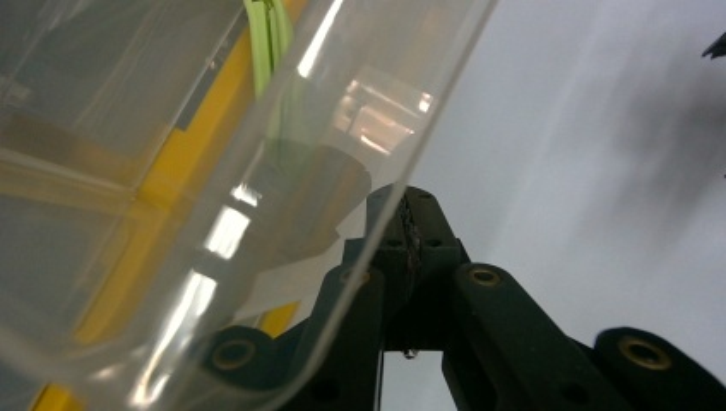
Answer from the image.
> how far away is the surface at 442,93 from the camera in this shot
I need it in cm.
33.3 cm
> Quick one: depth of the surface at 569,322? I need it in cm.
29.8 cm
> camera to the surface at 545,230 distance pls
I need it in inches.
12.2 in
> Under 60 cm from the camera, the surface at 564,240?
yes
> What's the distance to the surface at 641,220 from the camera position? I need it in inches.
12.0 in
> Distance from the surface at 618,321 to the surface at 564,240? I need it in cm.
7.5 cm
